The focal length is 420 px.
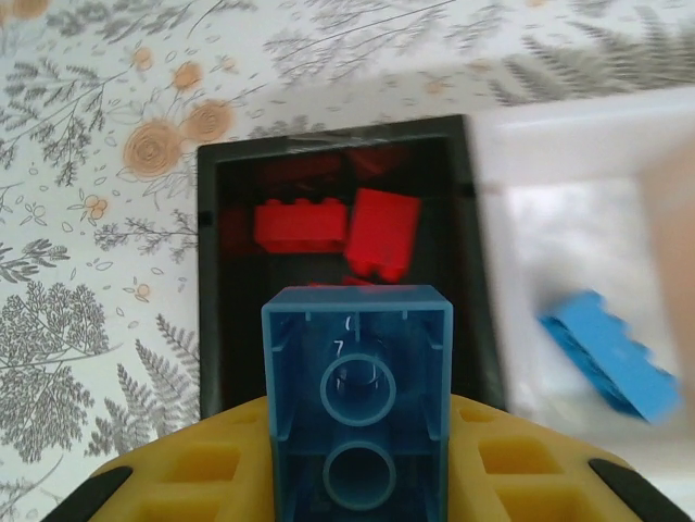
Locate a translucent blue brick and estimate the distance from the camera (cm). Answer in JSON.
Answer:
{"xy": [356, 386], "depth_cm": 8.2}

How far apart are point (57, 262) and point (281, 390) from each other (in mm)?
266

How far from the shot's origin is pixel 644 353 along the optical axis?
0.20 m

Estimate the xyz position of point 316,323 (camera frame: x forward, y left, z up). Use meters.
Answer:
(0.081, 0.007, -0.012)

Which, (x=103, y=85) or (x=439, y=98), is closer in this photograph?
(x=439, y=98)

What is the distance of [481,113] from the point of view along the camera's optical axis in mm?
179

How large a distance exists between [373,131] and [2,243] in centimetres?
26.2

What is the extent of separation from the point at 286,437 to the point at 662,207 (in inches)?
9.58

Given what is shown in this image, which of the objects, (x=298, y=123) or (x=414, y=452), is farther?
(x=298, y=123)

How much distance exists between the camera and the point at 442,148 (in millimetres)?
184

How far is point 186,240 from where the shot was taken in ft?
0.87

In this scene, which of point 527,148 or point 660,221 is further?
point 660,221

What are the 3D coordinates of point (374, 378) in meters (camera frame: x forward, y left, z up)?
(0.080, -0.004, -0.022)

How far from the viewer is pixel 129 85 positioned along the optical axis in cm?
28.9

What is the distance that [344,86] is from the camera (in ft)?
0.90

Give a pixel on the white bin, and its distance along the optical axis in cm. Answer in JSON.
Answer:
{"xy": [565, 131], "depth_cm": 18.2}

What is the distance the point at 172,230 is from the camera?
267mm

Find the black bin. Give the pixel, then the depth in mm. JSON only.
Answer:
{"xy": [210, 271], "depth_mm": 178}

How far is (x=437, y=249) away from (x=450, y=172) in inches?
2.99

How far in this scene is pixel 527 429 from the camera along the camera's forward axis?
0.07 m
